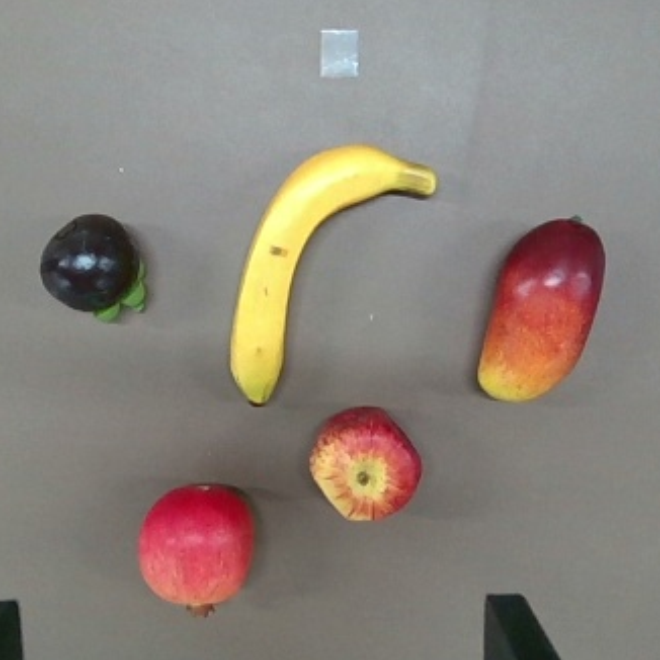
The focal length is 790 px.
**Question:** what sideways move puts the gripper in line with the banana, in millimetres? No need to be exact.
**Answer:** right by 26

**Question:** If the gripper moves 700 millimetres in the direction it points, is it still short of the pomegranate @ x=195, y=533, or not?
**Answer:** nope

**Question:** In the camera on the hand, the banana is how much up or down from the gripper center line, in millimetres? No need to be exact.
**Answer:** up by 119

**Question:** How far would my fingertips travel in a straight line to get to the apple @ x=367, y=466, in millimetres? No need to be exact. Leave out the unit.
**Answer:** 325

**Question:** how far ahead along the gripper direction is the banana
Report lengths in millimetres. No need to be exact. Leave out the unit.
**Answer:** 329

